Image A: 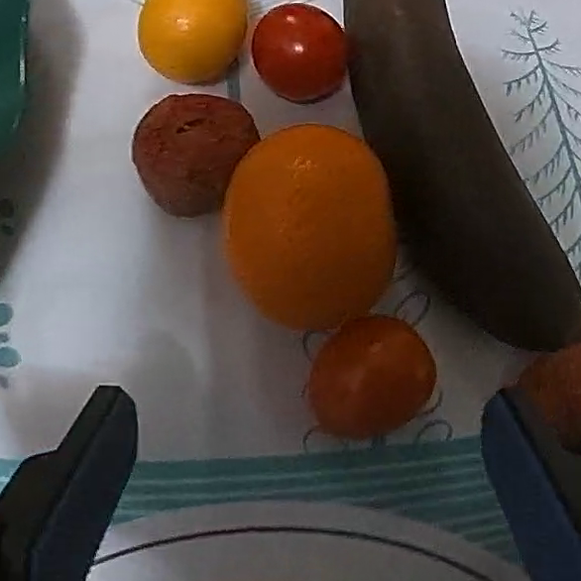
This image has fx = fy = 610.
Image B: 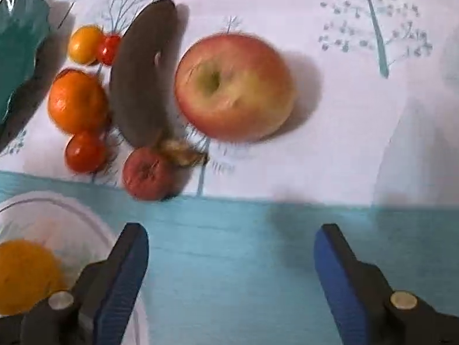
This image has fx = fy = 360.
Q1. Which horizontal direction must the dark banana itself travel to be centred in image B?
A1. Right.

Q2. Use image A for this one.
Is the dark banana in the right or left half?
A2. Right.

